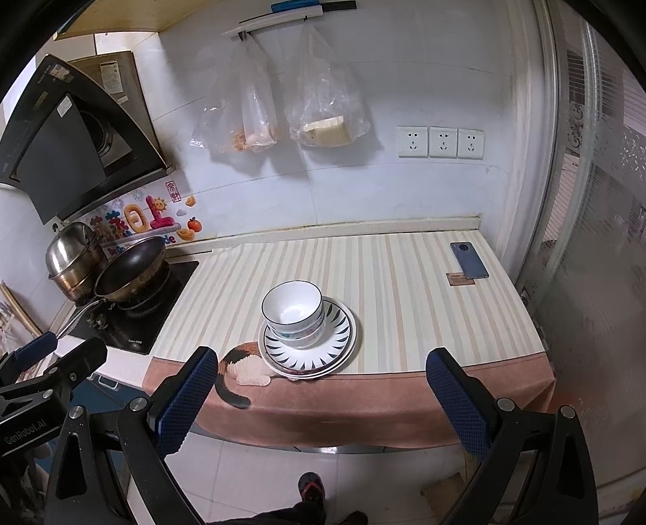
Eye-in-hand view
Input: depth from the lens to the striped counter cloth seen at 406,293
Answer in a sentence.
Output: The camera is separated from the striped counter cloth seen at 406,293 by 24.7 in.
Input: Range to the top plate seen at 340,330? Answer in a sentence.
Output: From the viewpoint of this photo, the top plate seen at 340,330 is 21.3 in away.
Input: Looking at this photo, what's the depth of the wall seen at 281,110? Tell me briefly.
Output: The wall seen at 281,110 sits 23.3 in from the camera.
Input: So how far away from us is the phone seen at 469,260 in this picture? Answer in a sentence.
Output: The phone seen at 469,260 is at a depth of 26.4 in.
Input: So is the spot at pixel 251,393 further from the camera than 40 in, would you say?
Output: no
